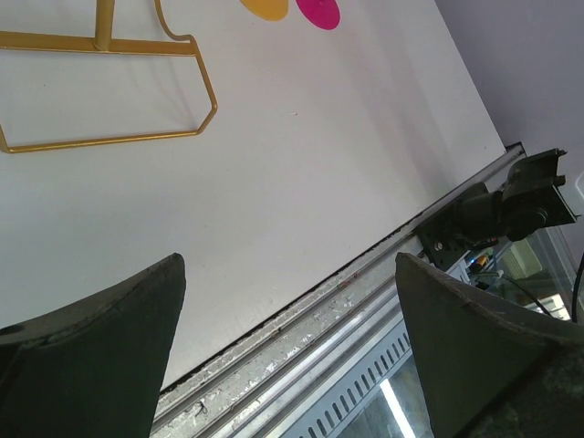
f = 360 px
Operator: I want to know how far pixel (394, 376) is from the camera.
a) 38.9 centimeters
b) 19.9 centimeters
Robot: a
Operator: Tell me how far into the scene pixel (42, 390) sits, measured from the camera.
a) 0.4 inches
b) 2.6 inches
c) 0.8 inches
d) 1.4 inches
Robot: b
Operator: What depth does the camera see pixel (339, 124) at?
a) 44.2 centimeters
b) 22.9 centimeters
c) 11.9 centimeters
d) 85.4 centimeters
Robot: a
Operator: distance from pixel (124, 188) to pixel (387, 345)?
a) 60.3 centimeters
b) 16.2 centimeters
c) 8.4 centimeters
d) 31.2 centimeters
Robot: d
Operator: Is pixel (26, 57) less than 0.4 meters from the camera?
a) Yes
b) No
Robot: a
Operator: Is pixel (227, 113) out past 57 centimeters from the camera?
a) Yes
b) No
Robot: b
